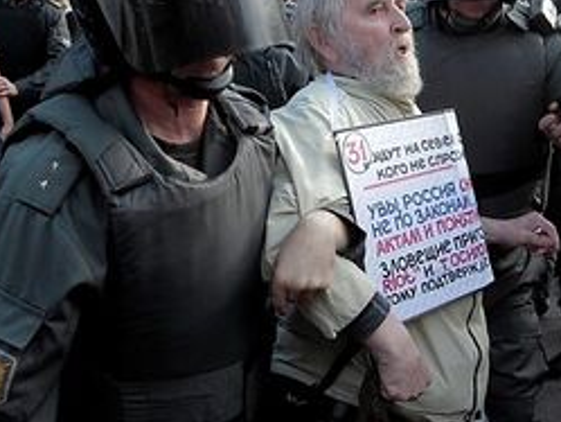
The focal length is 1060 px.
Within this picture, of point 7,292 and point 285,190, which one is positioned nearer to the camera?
point 7,292

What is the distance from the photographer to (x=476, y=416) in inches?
94.6

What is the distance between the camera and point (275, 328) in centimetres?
214

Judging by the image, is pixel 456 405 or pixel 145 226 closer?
pixel 145 226

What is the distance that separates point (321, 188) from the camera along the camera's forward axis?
2114 millimetres

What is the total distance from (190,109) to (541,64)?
4.80 feet

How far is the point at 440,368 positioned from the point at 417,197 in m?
0.38

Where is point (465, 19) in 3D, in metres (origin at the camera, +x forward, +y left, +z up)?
(3.11, -0.55, 0.57)

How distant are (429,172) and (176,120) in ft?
2.21

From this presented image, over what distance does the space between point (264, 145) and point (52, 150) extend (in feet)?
1.46

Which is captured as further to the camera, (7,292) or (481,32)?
(481,32)

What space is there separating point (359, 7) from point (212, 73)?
613 mm

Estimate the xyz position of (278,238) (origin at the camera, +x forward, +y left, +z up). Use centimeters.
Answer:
(198, 0, -5)

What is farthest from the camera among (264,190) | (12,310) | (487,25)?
(487,25)

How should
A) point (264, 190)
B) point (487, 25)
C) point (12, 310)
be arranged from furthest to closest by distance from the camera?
1. point (487, 25)
2. point (264, 190)
3. point (12, 310)

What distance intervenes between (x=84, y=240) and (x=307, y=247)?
1.30 feet

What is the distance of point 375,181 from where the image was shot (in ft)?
7.28

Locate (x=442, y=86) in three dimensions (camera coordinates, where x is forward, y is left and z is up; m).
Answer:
(3.06, -0.47, 0.36)

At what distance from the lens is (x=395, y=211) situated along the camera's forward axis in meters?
2.27

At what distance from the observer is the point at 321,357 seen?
2167 millimetres

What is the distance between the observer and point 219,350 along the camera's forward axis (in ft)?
6.24

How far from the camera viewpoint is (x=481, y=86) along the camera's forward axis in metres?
3.02

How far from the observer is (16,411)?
1.69 metres
